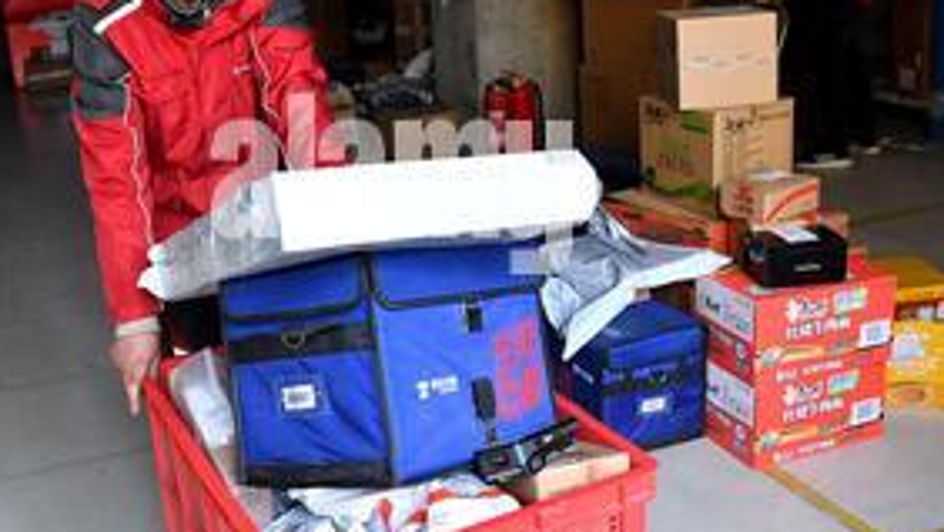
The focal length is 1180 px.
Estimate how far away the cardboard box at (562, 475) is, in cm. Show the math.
Edges: (508, 489), (625, 451)
Real span ≈ 17.1 cm
Apparent span = √((625 - 508)² + (489 - 451)²) = 123 px
Depth = focal length × real span / apparent span = 1180 × 17.1 / 123 = 164.0 cm
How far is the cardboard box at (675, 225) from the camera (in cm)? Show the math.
Edges: (603, 201), (731, 243)
Real span ≈ 39.9 cm
Apparent span = √((731 - 603)² + (243 - 201)²) = 135 px
Depth = focal length × real span / apparent span = 1180 × 39.9 / 135 = 348.8 cm
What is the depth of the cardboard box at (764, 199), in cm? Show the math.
Edges: (720, 200), (820, 197)
Real span ≈ 26.8 cm
Apparent span = √((820 - 720)² + (200 - 197)²) = 100 px
Depth = focal length × real span / apparent span = 1180 × 26.8 / 100 = 316.2 cm
